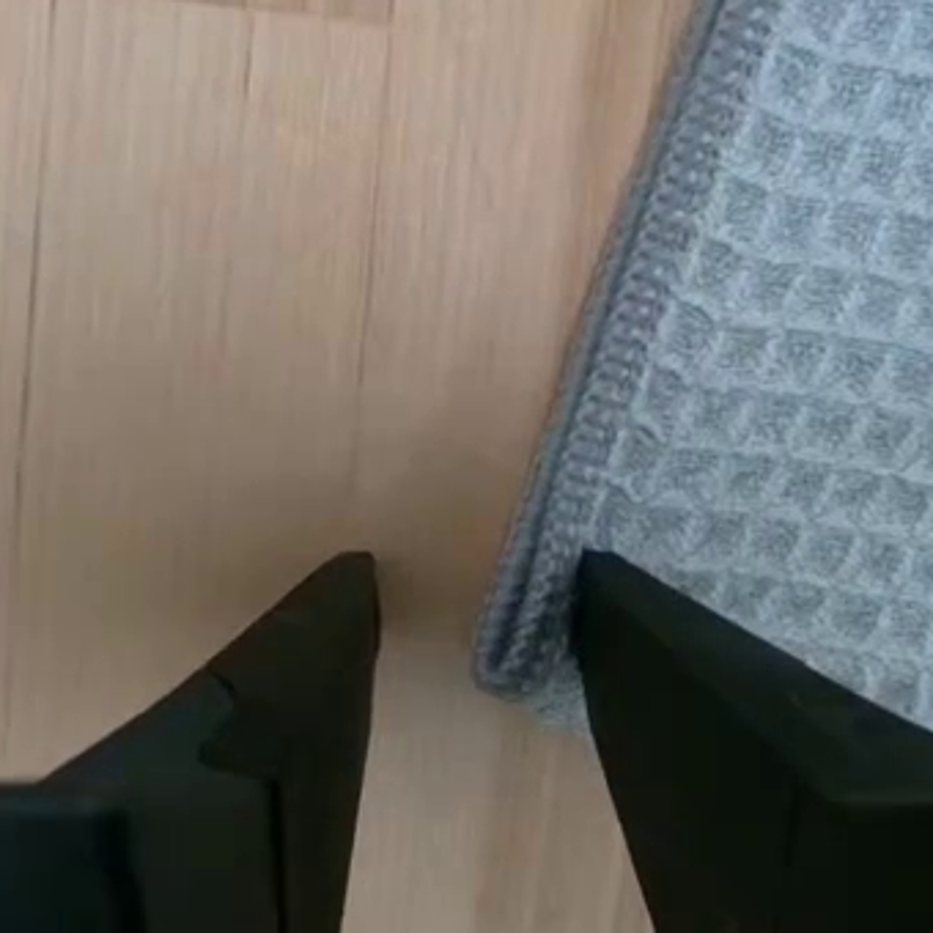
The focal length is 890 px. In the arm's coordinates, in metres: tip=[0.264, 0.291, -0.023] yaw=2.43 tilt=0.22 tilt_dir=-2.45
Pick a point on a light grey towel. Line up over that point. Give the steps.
Light grey towel: at (917, 429)
Where the gripper would land: (497, 590)
Error right in the picture ~ 0.045 m
Error up in the picture ~ 0.022 m
Picture right, in the arm's axes = (cos(yaw), sin(yaw)) = (cos(2.43), sin(2.43)) = (-0.757, 0.653)
Picture up, in the arm's axes = (-sin(yaw), cos(yaw)) = (-0.653, -0.757)
Move = error right * picture right + error up * picture up = 0.045 * (-0.757, 0.653) + 0.022 * (-0.653, -0.757) = (-0.048, 0.013) m
Goal = tip + move = (0.264, 0.291) + (-0.048, 0.013) = (0.216, 0.304) m
Length of the move = sqrt((-0.048)**2 + 0.013**2) = 0.050 m
Lined up before the move (within 0.02 m)? 0.050 >= 0.02, so no
